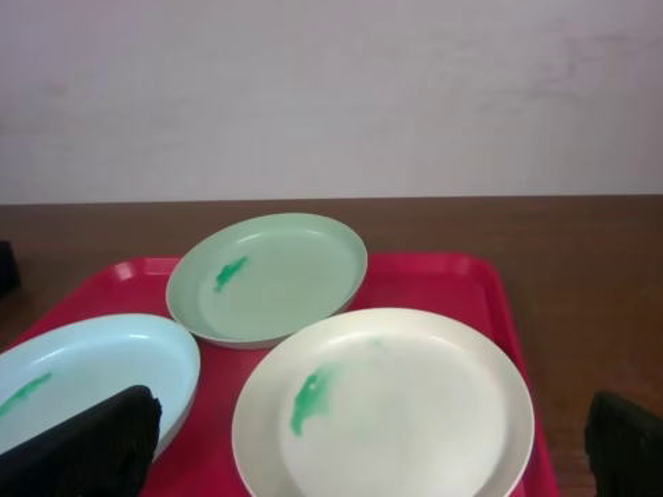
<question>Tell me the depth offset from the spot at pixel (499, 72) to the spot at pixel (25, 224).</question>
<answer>16.7 cm farther.</answer>
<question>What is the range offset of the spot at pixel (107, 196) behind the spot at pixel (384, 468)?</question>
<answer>Roughly 45.8 cm.</answer>
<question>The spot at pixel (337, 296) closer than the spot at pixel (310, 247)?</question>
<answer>Yes.</answer>
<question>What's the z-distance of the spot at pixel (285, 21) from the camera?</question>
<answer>It's about 54.1 cm away.</answer>
